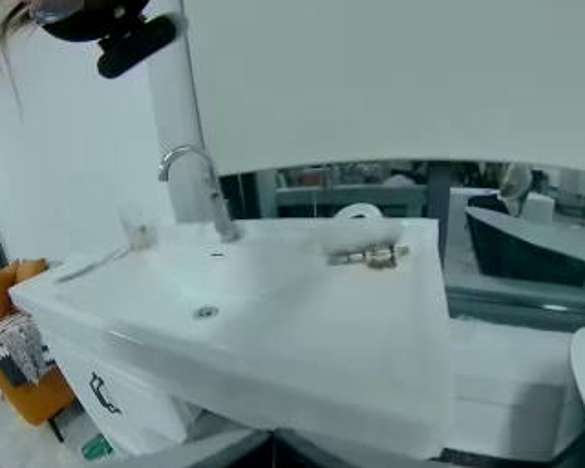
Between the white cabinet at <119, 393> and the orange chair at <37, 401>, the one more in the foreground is the white cabinet.
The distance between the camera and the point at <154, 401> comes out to 39 cm.
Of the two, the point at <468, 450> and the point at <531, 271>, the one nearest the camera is the point at <468, 450>.
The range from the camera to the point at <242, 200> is 119 cm.
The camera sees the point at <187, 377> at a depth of 26 cm.
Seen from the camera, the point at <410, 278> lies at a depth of 41 cm.
